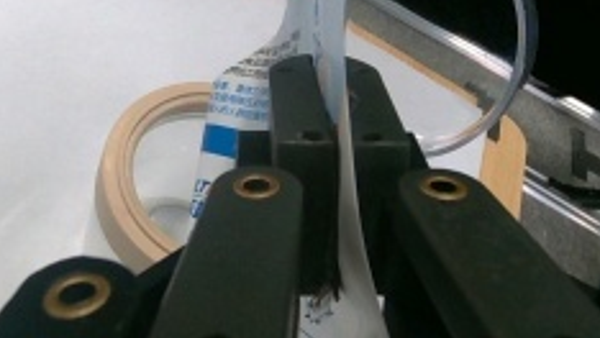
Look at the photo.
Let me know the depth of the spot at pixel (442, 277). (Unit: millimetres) 65
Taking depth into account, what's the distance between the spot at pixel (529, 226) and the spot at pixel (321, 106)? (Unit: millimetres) 1363
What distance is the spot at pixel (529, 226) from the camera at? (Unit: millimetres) 1343
